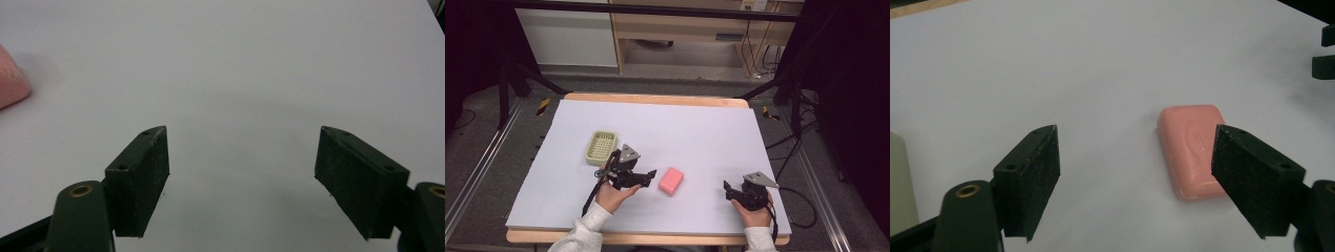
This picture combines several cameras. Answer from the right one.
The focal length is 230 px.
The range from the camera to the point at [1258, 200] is 0.074 metres.
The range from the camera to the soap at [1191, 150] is 0.170 metres.
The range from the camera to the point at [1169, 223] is 0.167 metres.
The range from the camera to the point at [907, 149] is 0.187 metres.
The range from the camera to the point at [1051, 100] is 0.226 metres.
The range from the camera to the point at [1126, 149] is 0.200 metres.
